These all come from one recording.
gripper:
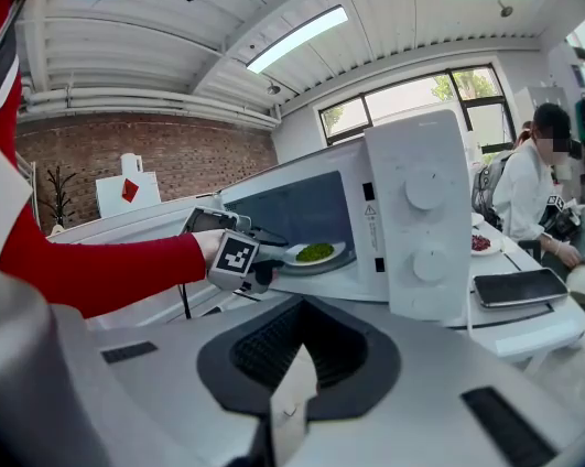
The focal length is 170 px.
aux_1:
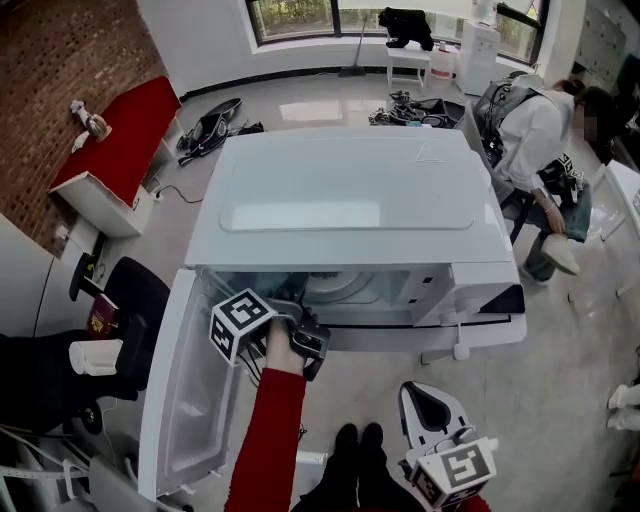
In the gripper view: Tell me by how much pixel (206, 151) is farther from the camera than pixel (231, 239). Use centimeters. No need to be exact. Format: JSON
{"estimate_cm": 179}
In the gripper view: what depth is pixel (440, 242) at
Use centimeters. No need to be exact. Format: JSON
{"estimate_cm": 12}
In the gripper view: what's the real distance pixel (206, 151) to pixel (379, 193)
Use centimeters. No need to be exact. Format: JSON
{"estimate_cm": 249}
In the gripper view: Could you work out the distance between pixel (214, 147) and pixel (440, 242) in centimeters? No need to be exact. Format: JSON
{"estimate_cm": 263}
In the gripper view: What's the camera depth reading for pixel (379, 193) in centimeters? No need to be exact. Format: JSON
{"estimate_cm": 14}
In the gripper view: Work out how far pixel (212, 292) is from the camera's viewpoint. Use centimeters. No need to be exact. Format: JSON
{"estimate_cm": 34}
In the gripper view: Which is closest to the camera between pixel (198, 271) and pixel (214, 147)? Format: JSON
{"estimate": "pixel (198, 271)"}
